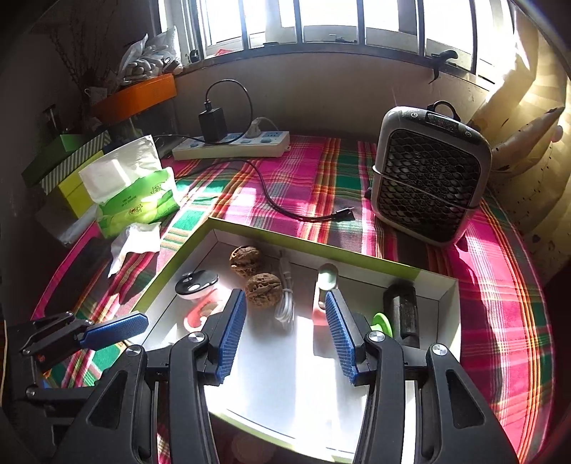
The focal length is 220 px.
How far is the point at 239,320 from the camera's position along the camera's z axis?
104 millimetres

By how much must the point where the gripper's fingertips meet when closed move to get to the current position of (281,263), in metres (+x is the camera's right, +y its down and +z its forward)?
(-0.003, -0.016, 0.058)

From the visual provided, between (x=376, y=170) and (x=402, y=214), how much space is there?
0.052 meters

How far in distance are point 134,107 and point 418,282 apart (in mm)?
623

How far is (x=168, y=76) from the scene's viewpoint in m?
0.407

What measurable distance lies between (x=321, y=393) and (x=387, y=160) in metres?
0.203

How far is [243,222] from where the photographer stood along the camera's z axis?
0.249 meters

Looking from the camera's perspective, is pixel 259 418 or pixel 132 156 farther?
pixel 132 156

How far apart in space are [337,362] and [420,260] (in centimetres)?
13.3

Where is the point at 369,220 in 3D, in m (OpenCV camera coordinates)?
(0.099, -0.022, 0.239)

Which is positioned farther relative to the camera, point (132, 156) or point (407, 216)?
point (132, 156)

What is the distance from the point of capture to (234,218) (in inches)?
10.09

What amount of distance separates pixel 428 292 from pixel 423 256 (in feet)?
0.167

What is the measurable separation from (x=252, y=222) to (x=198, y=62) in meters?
0.535

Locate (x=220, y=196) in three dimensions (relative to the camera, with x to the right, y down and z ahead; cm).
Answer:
(-8.9, -6.1, 29.8)

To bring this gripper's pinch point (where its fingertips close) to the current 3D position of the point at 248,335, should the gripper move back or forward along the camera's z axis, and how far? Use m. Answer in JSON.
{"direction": "forward", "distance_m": 0.031}

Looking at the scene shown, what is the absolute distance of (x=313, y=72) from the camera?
38.1 cm

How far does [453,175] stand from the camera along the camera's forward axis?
14.2cm

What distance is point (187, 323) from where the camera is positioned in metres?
0.151

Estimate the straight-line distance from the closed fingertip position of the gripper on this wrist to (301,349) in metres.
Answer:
0.051

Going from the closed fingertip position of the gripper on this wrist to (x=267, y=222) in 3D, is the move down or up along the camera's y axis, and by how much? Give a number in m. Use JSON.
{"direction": "up", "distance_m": 0.056}

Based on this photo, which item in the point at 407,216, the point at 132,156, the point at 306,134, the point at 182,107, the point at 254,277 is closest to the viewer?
the point at 254,277

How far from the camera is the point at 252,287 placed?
0.168 metres

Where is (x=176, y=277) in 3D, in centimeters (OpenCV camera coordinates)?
(-9.9, 3.5, 18.4)

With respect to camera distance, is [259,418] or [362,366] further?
[259,418]

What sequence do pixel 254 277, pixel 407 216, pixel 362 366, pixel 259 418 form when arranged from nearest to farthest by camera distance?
pixel 362 366
pixel 259 418
pixel 254 277
pixel 407 216

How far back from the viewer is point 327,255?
17.9 centimetres
